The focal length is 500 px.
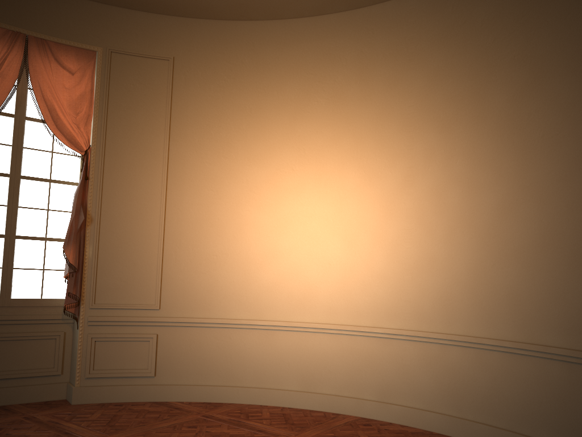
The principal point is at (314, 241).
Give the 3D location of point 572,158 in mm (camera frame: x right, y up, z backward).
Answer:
(1937, 624, -3780)

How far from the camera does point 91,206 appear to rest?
5.32m

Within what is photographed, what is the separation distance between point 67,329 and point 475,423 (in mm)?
4203

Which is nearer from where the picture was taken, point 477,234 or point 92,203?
point 477,234

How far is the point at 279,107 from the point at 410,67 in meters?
1.48

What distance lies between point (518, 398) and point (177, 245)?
3.68 m

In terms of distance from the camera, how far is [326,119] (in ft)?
17.9

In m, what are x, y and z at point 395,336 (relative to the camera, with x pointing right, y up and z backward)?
(0.79, -0.92, -4.88)

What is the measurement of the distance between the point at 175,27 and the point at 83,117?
57.3 inches

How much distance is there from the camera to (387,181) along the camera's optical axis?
509 centimetres

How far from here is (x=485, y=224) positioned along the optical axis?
173 inches

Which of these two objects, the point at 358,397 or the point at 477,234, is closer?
the point at 477,234

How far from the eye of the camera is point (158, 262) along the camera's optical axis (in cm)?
546

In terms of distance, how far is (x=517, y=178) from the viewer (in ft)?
13.7

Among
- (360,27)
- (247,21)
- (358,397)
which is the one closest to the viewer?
(358,397)

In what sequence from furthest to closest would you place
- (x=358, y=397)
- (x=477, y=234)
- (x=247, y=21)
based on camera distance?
1. (x=247, y=21)
2. (x=358, y=397)
3. (x=477, y=234)

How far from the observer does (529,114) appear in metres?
4.14

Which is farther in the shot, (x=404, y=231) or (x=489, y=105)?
(x=404, y=231)

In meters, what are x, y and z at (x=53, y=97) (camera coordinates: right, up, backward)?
(-2.69, 1.49, -5.21)

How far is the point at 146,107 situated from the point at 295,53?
1.76 metres

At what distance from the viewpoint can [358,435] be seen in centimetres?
440

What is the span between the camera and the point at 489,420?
166 inches

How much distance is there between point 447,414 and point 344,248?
6.15 feet
